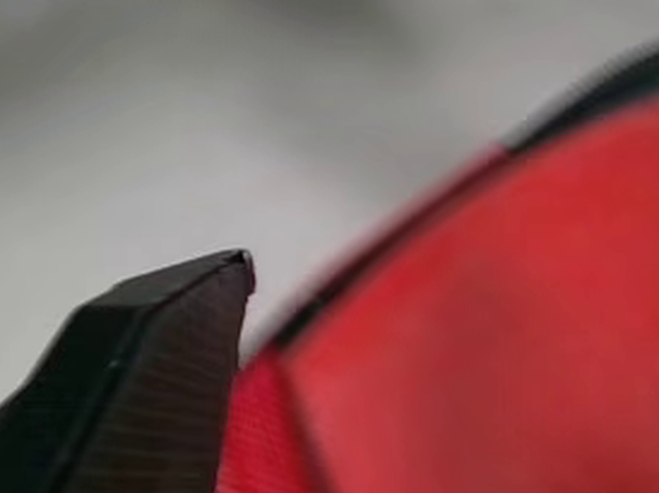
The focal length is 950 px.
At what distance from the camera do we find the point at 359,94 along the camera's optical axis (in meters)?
0.237

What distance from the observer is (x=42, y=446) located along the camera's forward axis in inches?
2.69

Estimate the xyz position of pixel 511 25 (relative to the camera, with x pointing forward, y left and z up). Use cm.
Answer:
(23.3, -4.6, 5.6)

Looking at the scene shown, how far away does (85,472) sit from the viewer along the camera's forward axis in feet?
0.221

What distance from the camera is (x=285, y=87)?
0.814 ft

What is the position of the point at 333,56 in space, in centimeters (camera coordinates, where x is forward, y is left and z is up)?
(24.8, -0.1, 5.0)

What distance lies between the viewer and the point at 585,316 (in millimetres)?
141

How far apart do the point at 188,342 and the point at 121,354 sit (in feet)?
0.035

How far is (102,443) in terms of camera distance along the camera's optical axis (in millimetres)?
70

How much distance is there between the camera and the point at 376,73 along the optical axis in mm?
240

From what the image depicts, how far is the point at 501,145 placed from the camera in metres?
0.209

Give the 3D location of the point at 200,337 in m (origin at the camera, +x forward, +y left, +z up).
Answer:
(0.089, 0.011, -0.008)

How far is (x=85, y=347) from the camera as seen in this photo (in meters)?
0.078
